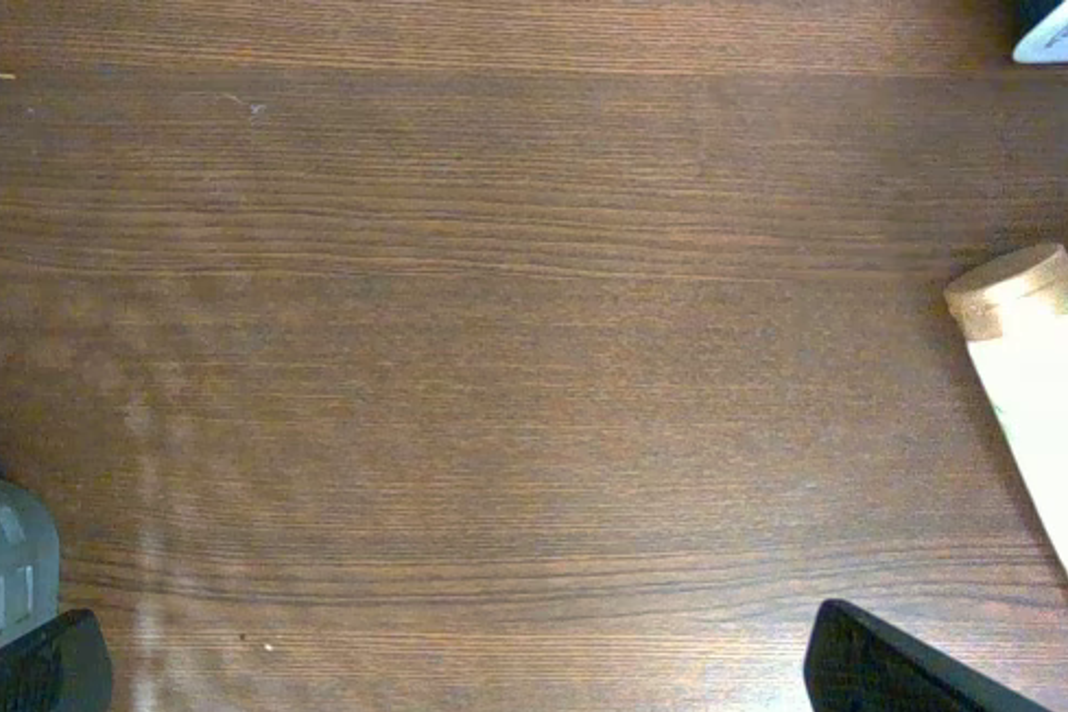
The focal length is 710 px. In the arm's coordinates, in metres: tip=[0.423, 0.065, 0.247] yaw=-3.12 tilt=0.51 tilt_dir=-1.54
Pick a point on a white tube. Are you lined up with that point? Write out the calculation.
White tube: pixel (1064, 389)
Spot straight below the gripper: (463, 489)
Offset right in the image ≈ 0.289 m
Offset up in the image ≈ 0.050 m
Image right, in the arm's axes = (cos(yaw), sin(yaw)) = (cos(-3.12), sin(-3.12)) = (-1.000, -0.022)
Image up, in the arm's axes = (-sin(yaw), cos(yaw)) = (0.022, -1.000)
Move = offset right × image right + offset up × image up = 0.289 × (-1.000, -0.022) + 0.050 × (0.022, -1.000) = (-0.288, -0.056) m
New position = tip + move = (0.423, 0.065) + (-0.288, -0.056) = (0.135, 0.009) m
Length of the move = √((-0.288)² + (-0.056)²) = 0.293 m
Lined up (within 0.02 m)? 0.293 ≥ 0.02, so no
